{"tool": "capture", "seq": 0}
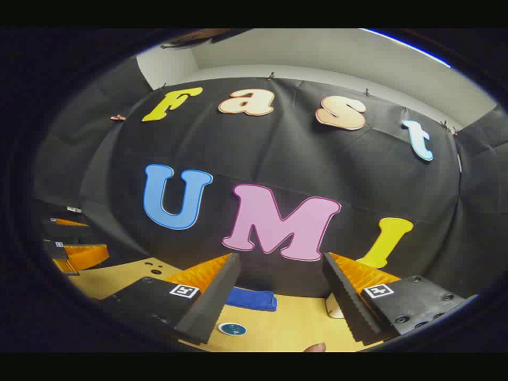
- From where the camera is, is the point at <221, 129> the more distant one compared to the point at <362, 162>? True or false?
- True.
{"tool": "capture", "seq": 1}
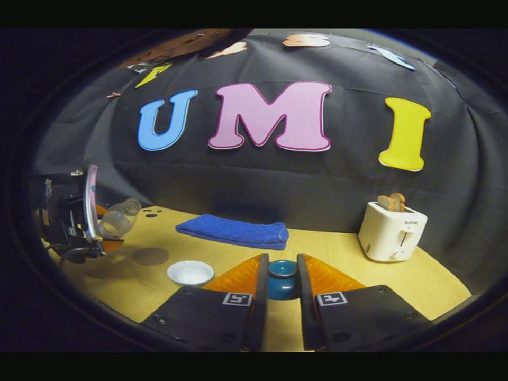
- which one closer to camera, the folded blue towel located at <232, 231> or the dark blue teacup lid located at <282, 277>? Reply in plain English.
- The dark blue teacup lid, by the look of it.
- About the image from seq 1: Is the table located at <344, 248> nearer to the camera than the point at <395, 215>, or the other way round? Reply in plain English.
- The point at <395, 215> sits closer.
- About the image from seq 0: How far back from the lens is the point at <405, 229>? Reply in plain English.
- Somewhere near 411 millimeters.
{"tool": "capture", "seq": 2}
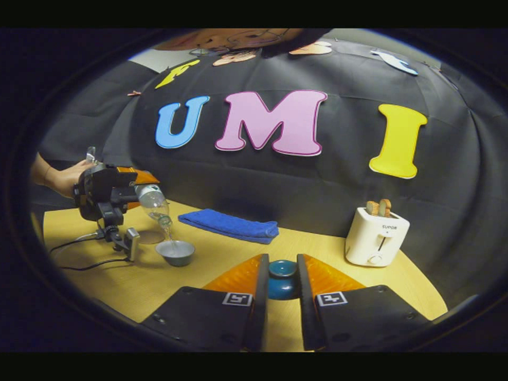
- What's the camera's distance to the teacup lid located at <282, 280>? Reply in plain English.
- Close to 104 millimeters.
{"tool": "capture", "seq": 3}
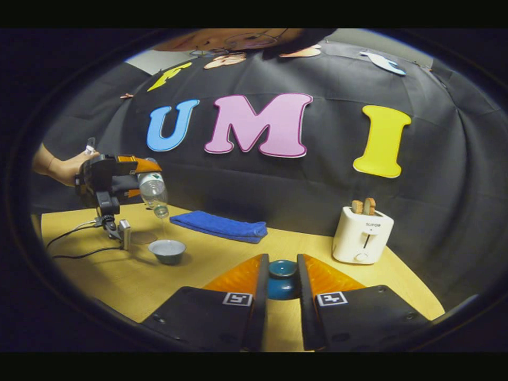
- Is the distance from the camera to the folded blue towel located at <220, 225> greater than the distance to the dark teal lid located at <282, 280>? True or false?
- True.
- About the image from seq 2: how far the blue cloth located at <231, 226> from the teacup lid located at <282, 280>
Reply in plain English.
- About 434 millimeters.
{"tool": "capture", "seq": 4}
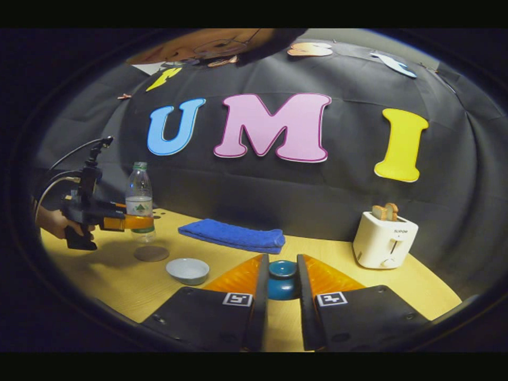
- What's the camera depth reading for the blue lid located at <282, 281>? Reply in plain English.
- About 104 millimeters from the camera.
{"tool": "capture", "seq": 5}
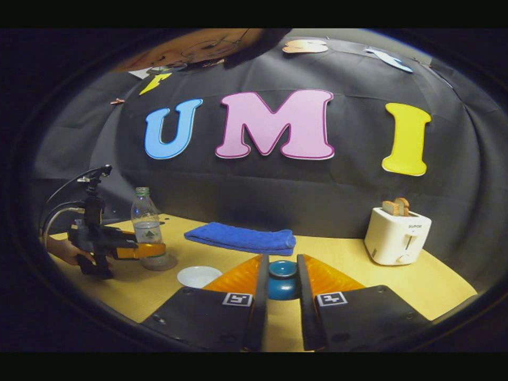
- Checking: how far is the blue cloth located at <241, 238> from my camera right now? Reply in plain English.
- It's roughly 485 millimeters from the lens.
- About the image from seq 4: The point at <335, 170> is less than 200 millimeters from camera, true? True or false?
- False.
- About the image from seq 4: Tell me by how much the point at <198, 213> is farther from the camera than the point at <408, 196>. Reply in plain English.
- The gap is 314 millimeters.
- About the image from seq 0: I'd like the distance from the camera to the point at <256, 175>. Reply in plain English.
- Roughly 541 millimeters from the viewpoint.
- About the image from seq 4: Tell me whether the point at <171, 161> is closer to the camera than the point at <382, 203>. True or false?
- False.
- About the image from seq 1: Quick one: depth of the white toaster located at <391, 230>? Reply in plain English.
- I'd say 229 millimeters.
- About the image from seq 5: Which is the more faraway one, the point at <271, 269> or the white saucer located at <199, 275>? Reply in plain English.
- The white saucer located at <199, 275>, by depth.
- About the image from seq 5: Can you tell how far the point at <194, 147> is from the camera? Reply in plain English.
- Roughly 556 millimeters.
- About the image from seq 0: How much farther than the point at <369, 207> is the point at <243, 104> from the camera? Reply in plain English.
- Roughly 109 millimeters farther from the camera.
